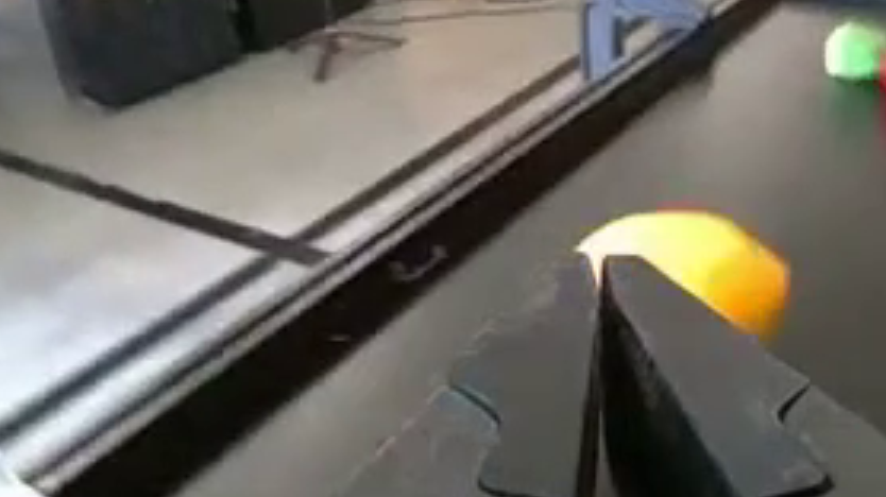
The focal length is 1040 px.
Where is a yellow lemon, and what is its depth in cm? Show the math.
Pixel: (689, 243)
Edge pixels: (612, 223), (786, 295)
Size in the image = √((786 - 612)² + (295 - 223)²) = 188 px
Physical size ≈ 6.5 cm
Depth = focal length × physical size / size in the image = 1040 × 6.5 / 188 = 36.0 cm
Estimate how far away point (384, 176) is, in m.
2.522
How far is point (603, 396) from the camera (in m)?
0.088
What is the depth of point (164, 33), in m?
3.263
